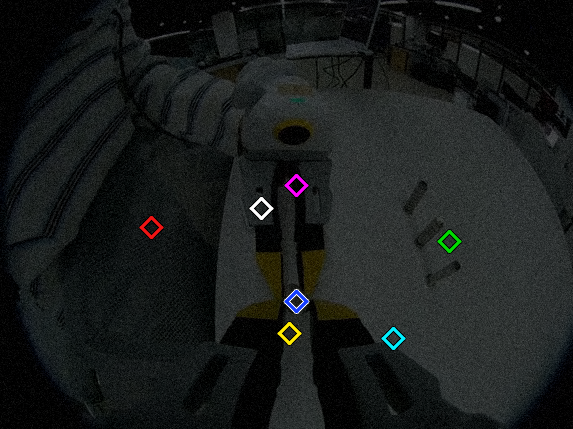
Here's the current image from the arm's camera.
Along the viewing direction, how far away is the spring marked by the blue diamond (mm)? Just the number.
120
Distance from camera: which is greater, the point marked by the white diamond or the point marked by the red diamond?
point marked by the red diamond
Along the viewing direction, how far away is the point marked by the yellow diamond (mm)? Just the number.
176
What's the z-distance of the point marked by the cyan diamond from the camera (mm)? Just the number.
158
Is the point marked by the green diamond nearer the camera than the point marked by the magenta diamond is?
no
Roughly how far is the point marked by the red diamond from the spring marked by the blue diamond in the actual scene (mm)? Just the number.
202
